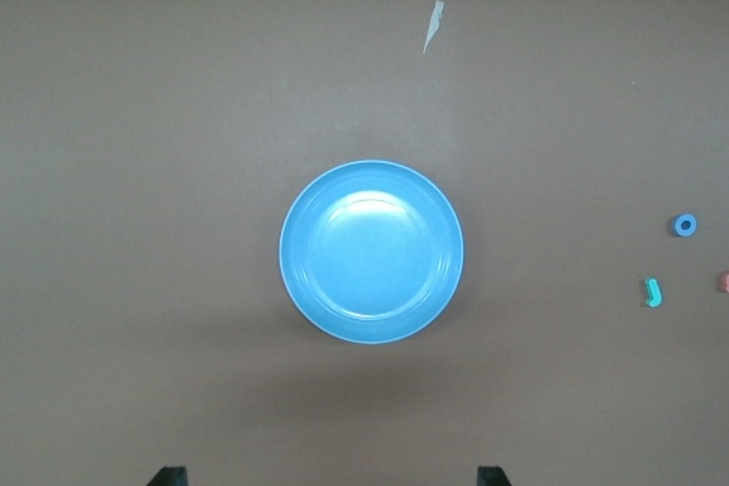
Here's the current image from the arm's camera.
Could you tell me the side and height adjustment to line the gripper up with the blue plate at (370,242)? Tell me briefly.
Jog 0.016 m to the right and 0.083 m up.
Work out how far the blue plate at (370,242) is from the camera's viewpoint. Tell me briefly.
Close to 0.540 m.
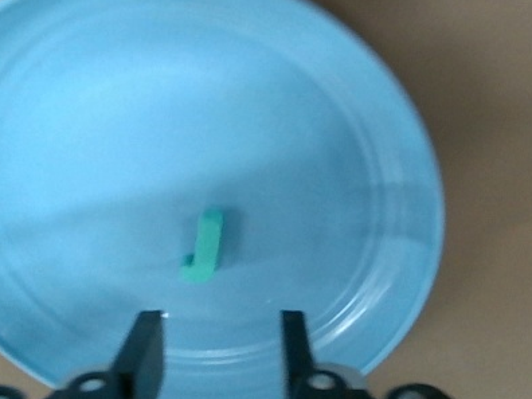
Could you tell me the side and height adjustment to line the gripper up with the blue plate at (124,97)? Tell me briefly.
Jog 0.037 m to the left and 0.076 m up.
Work out how far the blue plate at (124,97) is from the camera's viewpoint. Tell me briefly.
Close to 0.190 m.
